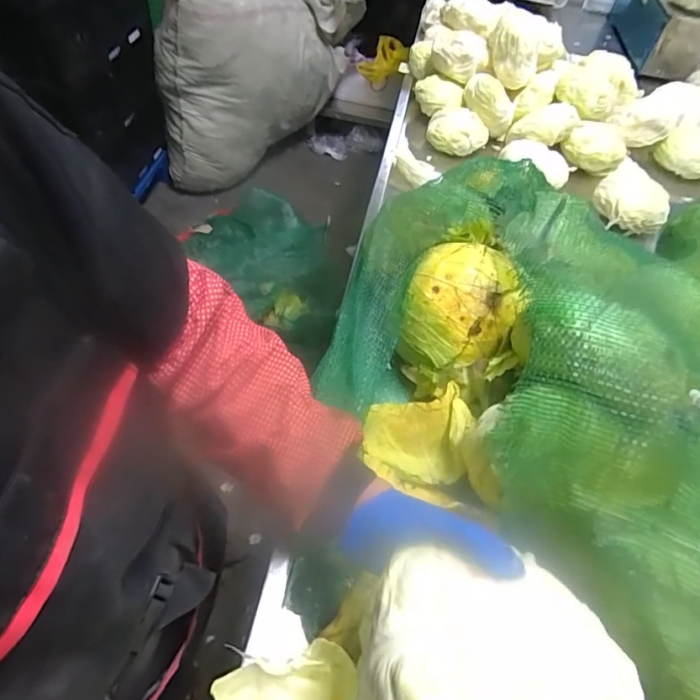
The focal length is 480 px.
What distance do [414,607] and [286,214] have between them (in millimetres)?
1666

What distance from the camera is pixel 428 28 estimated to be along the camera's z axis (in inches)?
48.33

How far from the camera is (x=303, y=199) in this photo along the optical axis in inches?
85.48

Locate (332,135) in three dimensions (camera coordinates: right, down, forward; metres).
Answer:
(-0.085, -1.001, 2.149)

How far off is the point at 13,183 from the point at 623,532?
468 millimetres

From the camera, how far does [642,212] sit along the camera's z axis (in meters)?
0.852

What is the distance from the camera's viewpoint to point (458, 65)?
3.288 feet

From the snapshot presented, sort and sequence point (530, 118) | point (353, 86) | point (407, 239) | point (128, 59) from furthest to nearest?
point (353, 86)
point (128, 59)
point (530, 118)
point (407, 239)

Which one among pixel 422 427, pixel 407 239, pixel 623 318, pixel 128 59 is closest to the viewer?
pixel 623 318

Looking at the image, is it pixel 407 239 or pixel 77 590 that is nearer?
pixel 77 590

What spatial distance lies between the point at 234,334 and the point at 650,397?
34.9 centimetres

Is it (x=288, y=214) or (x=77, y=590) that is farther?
(x=288, y=214)

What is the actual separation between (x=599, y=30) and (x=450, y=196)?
1.340 metres

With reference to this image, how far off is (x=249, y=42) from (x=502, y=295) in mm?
1340

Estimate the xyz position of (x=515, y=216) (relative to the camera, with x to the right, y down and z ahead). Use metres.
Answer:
(0.235, -0.193, 0.684)

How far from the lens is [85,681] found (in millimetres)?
266

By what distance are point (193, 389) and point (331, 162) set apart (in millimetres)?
2020

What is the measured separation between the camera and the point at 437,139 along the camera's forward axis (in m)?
0.992

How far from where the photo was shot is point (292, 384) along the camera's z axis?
15.12 inches

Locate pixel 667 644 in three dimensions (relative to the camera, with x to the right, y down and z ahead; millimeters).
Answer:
(241, 224, 396)

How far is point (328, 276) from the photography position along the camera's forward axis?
1.658 metres

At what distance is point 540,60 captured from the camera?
3.516ft

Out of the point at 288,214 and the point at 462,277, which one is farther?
the point at 288,214
